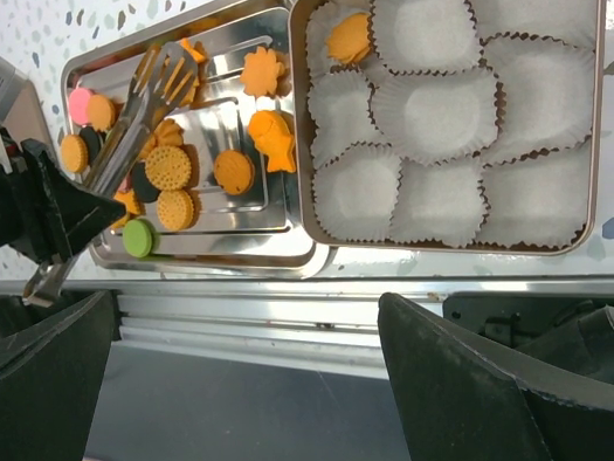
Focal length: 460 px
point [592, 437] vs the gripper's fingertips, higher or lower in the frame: lower
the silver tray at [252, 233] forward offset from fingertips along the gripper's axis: 8.8 in
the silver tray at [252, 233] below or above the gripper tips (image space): above
